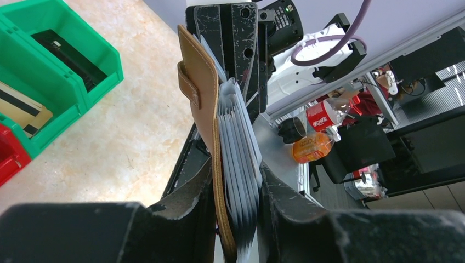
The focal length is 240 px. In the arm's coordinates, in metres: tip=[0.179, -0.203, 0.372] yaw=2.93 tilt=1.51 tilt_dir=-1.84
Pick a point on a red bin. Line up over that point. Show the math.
Red bin: pixel (15, 159)
Where the gripper would land: (77, 242)
Gap right in the picture ≈ -0.118 m
Gap up in the picture ≈ 0.084 m
Picture right, in the arm's axes = (cos(yaw), sin(yaw)) = (cos(2.93), sin(2.93)) = (-0.978, 0.210)
Picture up, in the arm's axes = (-sin(yaw), cos(yaw)) = (-0.210, -0.978)
Move = gap right × picture right + gap up × picture up = -0.118 × (-0.978, 0.210) + 0.084 × (-0.210, -0.978) = (0.098, -0.107) m
Target = tip + move = (0.179, -0.203) + (0.098, -0.107) = (0.277, -0.310) m
Length of the move = √(0.098² + (-0.107)²) = 0.145 m
Already lined up (within 0.02 m)? 0.145 ≥ 0.02, so no
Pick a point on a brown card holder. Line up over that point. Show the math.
Brown card holder: pixel (197, 74)
Where the gripper would land: (77, 242)
Gap right in the picture ≈ -0.043 m (as if seen from straight overhead; perspective puts the point's pixel right of the landing spot)
Gap up in the picture ≈ 0.037 m
Picture right, in the arm's axes = (cos(yaw), sin(yaw)) = (cos(2.93), sin(2.93)) = (-0.978, 0.210)
Picture up, in the arm's axes = (-sin(yaw), cos(yaw)) = (-0.210, -0.978)
Move = gap right × picture right + gap up × picture up = -0.043 × (-0.978, 0.210) + 0.037 × (-0.210, -0.978) = (0.034, -0.045) m
Target = tip + move = (0.179, -0.203) + (0.034, -0.045) = (0.213, -0.248) m
Length of the move = √(0.034² + (-0.045)²) = 0.056 m
Already lined up (within 0.02 m)? 0.056 ≥ 0.02, so no
